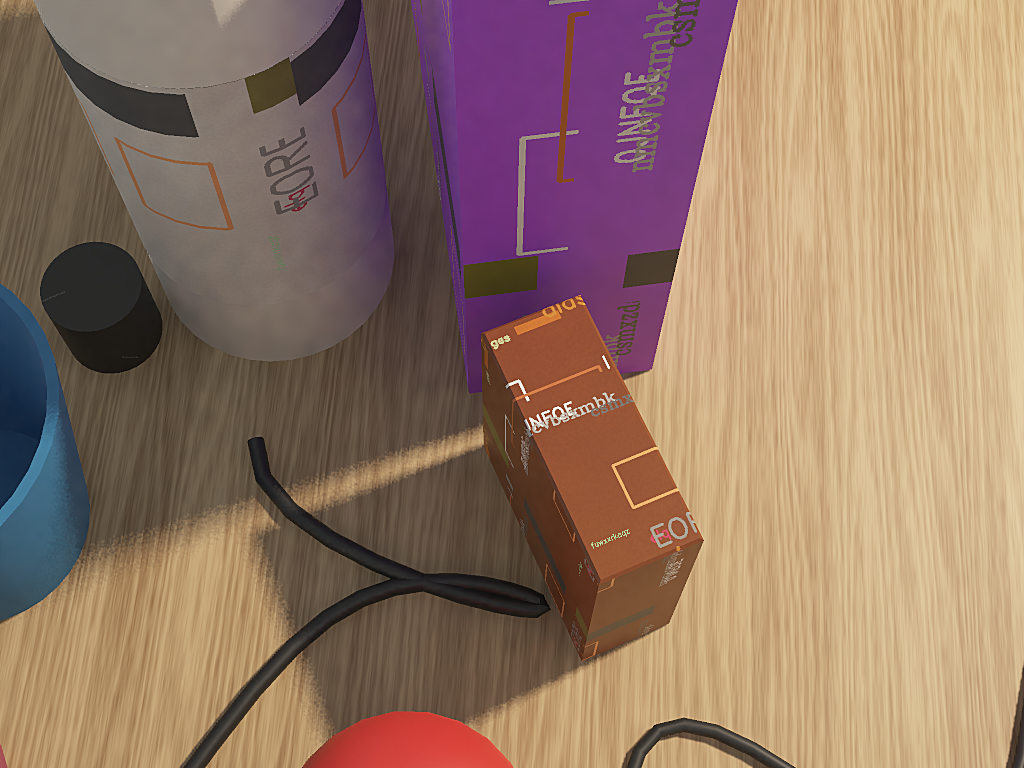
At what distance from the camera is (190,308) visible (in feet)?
1.498

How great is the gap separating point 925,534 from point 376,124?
0.204m

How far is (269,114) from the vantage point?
0.356 meters

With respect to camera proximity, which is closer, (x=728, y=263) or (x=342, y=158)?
(x=342, y=158)

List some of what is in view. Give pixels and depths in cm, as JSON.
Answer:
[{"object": "box", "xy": [584, 477], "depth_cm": 37.4}]

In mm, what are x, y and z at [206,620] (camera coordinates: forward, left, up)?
(443, 90, -70)

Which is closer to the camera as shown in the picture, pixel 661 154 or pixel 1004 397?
pixel 661 154

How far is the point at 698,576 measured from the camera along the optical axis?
1.476 feet

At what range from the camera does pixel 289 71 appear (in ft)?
1.138

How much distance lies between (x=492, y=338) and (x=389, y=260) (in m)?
0.101

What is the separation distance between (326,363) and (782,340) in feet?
0.477

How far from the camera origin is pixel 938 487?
462 millimetres

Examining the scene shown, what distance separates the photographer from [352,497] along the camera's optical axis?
1.505 feet

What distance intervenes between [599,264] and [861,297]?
0.402ft

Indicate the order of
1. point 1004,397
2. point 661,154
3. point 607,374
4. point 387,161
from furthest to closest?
1. point 387,161
2. point 1004,397
3. point 607,374
4. point 661,154

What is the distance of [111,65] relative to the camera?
33.5 cm

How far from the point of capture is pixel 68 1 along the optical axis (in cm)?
31.8

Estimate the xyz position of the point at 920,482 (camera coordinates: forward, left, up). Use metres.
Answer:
(0.462, -0.125, -0.030)
